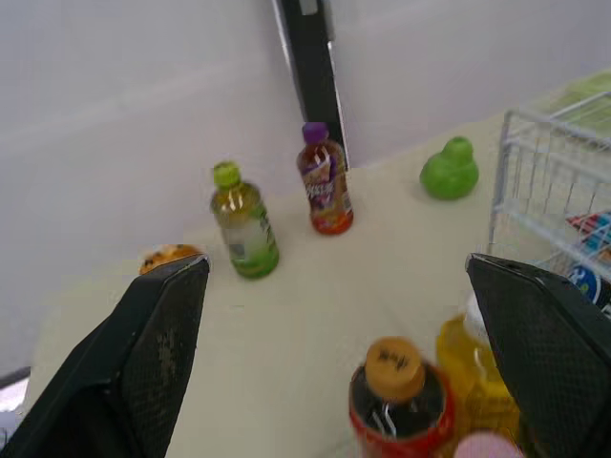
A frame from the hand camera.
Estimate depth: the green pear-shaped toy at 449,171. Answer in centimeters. 51.1 centimeters
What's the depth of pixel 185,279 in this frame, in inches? 3.2 inches
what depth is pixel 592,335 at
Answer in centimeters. 6.1 centimeters
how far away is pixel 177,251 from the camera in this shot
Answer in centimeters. 50.2 centimeters
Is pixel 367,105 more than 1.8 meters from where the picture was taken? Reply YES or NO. NO
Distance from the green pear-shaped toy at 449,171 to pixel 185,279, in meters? 0.491 meters
